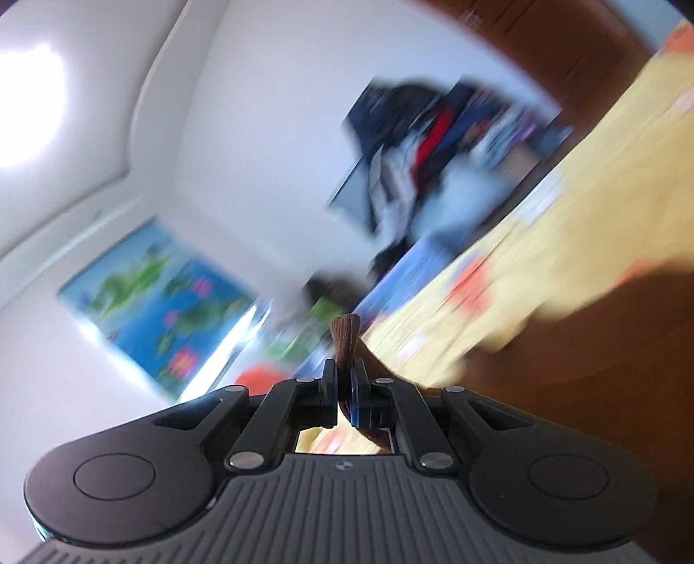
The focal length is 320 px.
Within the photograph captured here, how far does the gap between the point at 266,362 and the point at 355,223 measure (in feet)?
4.30

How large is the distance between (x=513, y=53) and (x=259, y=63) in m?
1.88

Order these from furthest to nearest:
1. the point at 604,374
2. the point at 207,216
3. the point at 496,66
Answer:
1. the point at 207,216
2. the point at 496,66
3. the point at 604,374

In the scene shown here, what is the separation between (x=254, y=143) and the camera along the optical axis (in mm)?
2441

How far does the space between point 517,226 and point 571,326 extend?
246 mm

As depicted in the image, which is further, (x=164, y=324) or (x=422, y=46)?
(x=164, y=324)

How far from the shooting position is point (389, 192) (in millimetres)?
1780

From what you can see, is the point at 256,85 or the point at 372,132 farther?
the point at 256,85

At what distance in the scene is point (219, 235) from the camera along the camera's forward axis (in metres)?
2.97

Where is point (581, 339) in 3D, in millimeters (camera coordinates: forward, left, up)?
(206, -184, -38)

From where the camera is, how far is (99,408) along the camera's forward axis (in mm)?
1672

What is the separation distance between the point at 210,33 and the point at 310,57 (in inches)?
39.80

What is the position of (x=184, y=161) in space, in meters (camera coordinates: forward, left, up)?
(2.713, 1.606, 1.275)

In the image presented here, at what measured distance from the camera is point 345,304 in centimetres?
279.6

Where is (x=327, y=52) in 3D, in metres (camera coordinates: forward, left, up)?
(1.878, 0.149, 1.729)

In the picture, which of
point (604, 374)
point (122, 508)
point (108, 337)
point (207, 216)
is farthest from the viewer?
point (207, 216)

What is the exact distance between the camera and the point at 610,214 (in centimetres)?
24.2

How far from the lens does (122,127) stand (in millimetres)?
1974

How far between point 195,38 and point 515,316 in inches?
117.78

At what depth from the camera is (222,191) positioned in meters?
2.78

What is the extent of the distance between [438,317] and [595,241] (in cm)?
28.8

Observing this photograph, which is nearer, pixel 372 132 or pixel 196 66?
pixel 372 132

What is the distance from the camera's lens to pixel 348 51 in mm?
1840
